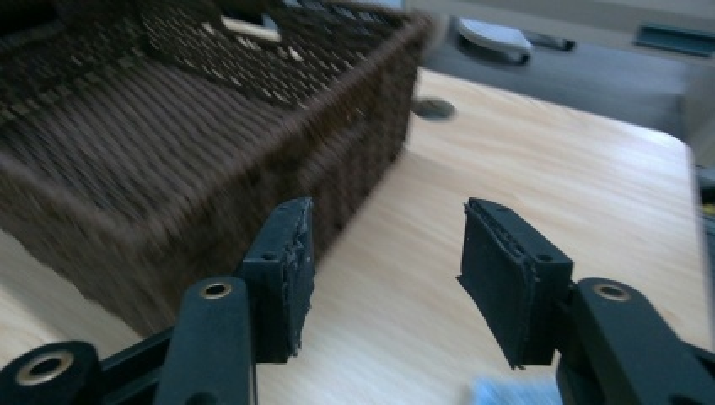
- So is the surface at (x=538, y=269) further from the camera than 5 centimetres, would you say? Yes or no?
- yes
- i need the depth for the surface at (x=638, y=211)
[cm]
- That's 30 centimetres.
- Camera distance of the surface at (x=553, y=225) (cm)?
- About 29 centimetres from the camera.
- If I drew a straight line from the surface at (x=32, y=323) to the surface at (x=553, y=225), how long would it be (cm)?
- Estimated: 37 centimetres.
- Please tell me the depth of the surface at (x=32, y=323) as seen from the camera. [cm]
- The surface at (x=32, y=323) sits about 23 centimetres away.
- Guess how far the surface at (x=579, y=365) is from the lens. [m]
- It's about 0.06 metres away.
